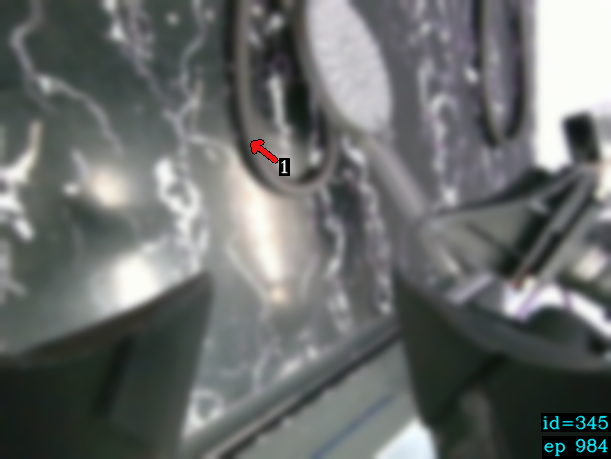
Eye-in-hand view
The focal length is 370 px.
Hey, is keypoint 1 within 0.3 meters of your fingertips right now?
yes

